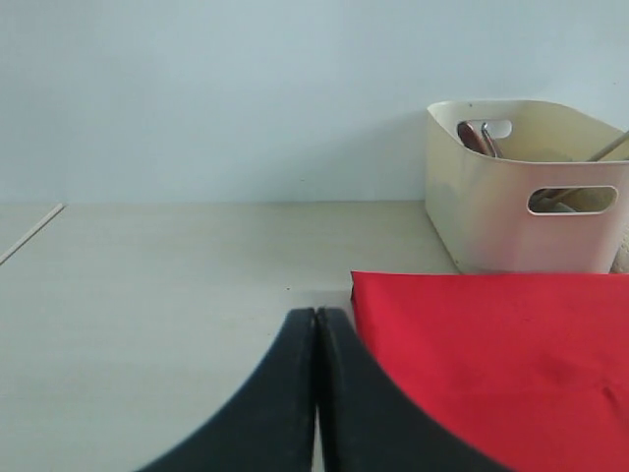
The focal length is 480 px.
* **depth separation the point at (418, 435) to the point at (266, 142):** 57.8 cm
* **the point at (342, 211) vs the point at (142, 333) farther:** the point at (342, 211)
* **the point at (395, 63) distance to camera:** 59.5 cm
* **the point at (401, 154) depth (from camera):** 65.3 cm
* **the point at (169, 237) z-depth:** 60.0 cm
